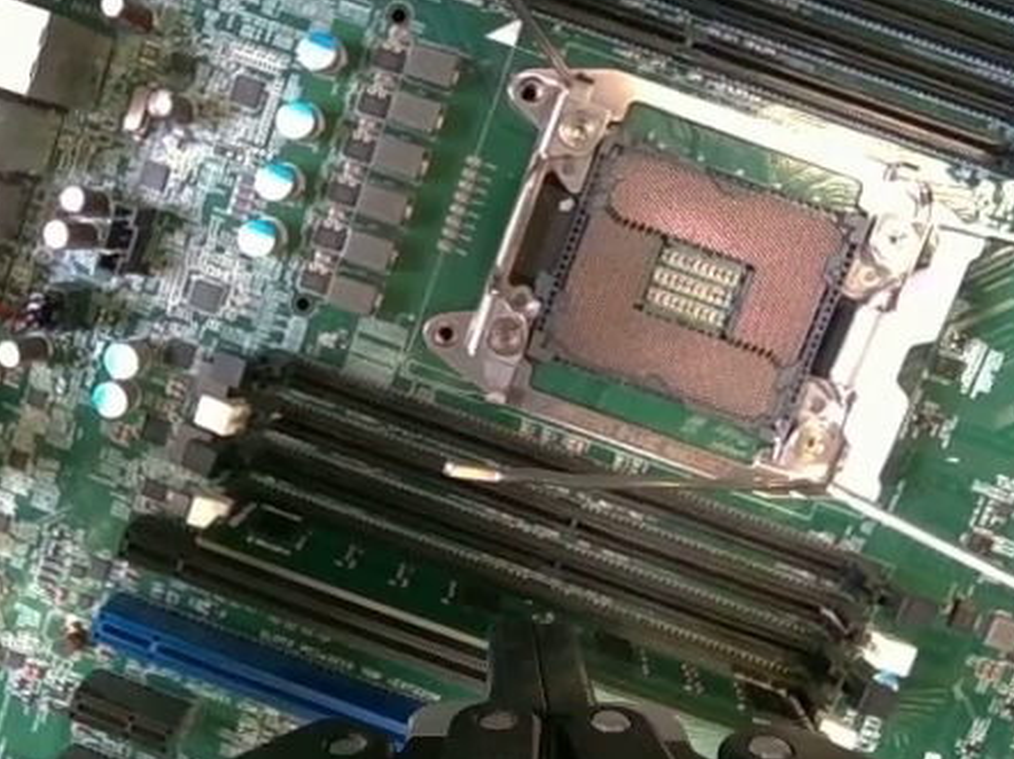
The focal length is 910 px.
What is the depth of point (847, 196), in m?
0.194
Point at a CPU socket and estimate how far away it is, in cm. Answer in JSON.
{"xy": [680, 280], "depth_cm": 19.7}
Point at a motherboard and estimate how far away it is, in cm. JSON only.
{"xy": [822, 260], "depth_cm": 19.3}
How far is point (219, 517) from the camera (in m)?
0.187
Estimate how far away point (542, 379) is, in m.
0.201
